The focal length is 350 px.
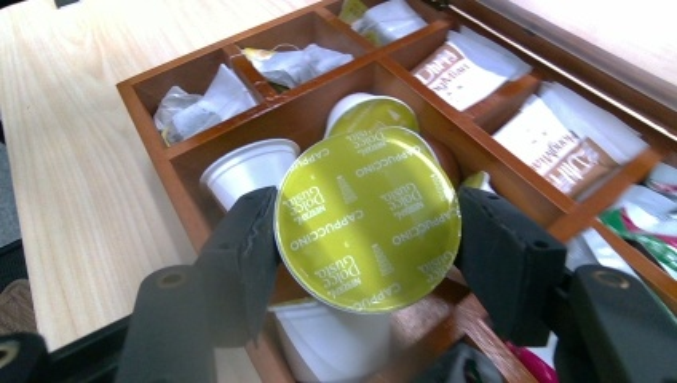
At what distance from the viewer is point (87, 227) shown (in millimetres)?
199

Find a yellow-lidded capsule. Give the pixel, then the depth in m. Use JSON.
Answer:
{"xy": [368, 217], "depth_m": 0.090}

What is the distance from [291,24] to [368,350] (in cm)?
19.1

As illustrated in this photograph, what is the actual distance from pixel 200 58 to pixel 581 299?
0.679 feet

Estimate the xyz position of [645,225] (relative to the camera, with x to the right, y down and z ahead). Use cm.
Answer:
(12.7, 1.4, 14.2)

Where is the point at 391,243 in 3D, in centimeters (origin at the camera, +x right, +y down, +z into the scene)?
(1.4, 1.3, 8.9)

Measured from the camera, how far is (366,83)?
198 mm

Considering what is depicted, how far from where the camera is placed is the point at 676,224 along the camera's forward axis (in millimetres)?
137

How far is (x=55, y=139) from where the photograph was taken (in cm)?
23.6

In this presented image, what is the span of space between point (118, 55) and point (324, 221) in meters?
0.289

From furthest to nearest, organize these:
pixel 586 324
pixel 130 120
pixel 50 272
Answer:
1. pixel 130 120
2. pixel 50 272
3. pixel 586 324

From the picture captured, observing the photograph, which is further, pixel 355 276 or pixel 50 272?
pixel 50 272

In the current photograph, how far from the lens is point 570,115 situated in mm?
172

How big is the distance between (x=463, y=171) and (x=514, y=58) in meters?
0.074

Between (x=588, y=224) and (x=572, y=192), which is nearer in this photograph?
(x=588, y=224)

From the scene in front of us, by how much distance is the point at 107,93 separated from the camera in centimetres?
25.9

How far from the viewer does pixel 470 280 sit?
0.090 meters

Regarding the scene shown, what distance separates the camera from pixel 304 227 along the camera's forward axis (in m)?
0.090
